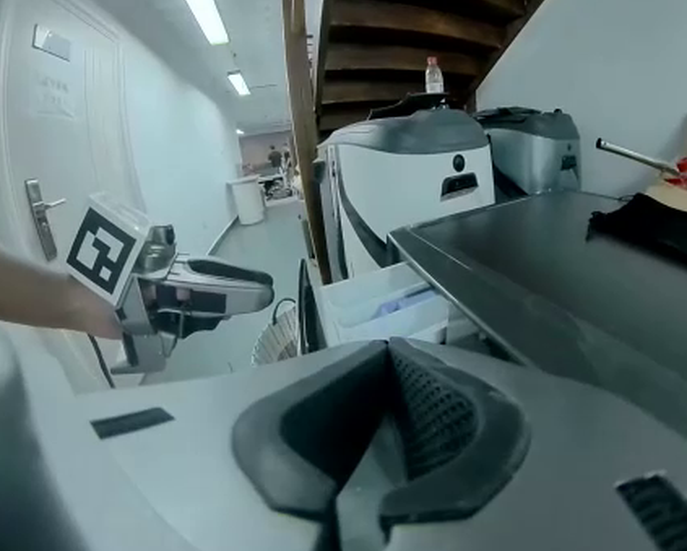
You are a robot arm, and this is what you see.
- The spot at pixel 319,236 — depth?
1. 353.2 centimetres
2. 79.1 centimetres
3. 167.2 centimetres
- 3.
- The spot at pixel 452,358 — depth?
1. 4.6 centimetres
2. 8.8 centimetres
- 2.
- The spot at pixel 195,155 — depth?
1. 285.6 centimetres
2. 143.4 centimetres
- 1.
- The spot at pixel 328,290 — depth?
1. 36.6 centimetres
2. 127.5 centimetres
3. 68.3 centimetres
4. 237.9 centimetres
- 1.
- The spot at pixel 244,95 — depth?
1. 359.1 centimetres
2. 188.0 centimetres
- 1.
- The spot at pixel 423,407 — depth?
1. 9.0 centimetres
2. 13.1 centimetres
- 1.
